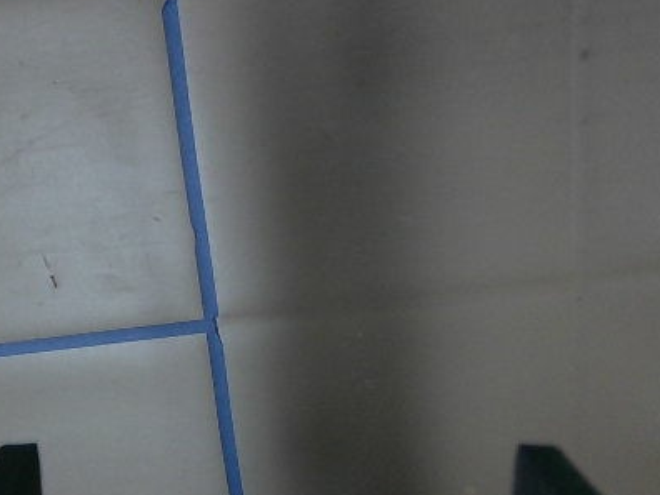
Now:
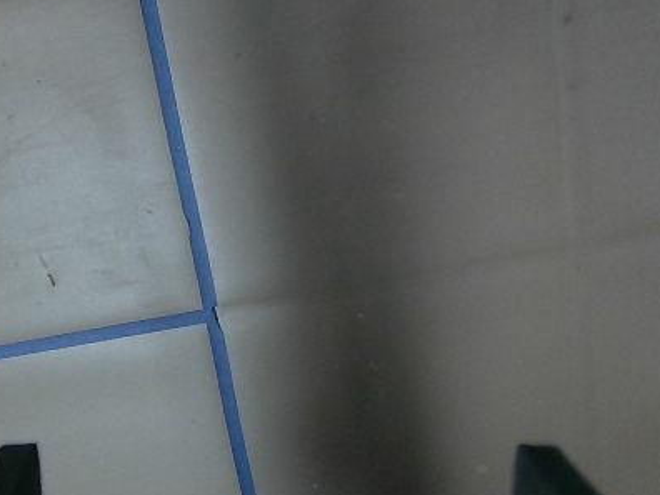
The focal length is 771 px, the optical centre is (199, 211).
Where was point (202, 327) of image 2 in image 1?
[201, 336]
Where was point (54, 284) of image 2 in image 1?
[56, 285]
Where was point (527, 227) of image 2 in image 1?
[530, 257]
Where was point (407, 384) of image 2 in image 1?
[401, 404]
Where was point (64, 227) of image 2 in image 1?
[70, 230]
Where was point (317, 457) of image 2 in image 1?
[307, 471]
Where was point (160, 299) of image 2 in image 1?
[162, 306]
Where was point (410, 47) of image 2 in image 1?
[428, 73]
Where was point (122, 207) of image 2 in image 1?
[130, 213]
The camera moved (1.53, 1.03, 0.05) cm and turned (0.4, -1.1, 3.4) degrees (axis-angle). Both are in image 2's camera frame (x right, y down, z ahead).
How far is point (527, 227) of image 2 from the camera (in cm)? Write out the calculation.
Match in image 1: (530, 257)
Lens distortion: small
With the camera's turn undone = (530, 257) rotated by (-0.4, 1.1, -3.4) degrees = (550, 242)
Disparity in x = 550 - 527 = 23 px
Pixels from centre = 550 - 199 = 351 px
Depth = (focal length * move right - pixels from centre * move ahead) / disparity = (771 * 1.53 - 351 * 0.05) / 23 = (1179.63 - 17.55) / 23 = 1162.08 / 23 = 50.5 cm
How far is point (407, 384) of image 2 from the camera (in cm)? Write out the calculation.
Match in image 1: (401, 404)
Lens distortion: small
With the camera's turn undone = (401, 404) rotated by (-0.4, 1.1, -3.4) degrees = (429, 398)
Disparity in x = 429 - 407 = 22 px
Pixels from centre = 429 - 199 = 230 px
Depth = (focal length * move right - pixels from centre * move ahead) / disparity = (771 * 1.53 - 230 * 0.05) / 22 = (1179.63 - 11.5) / 22 = 1168.13 / 22 = 53.1 cm
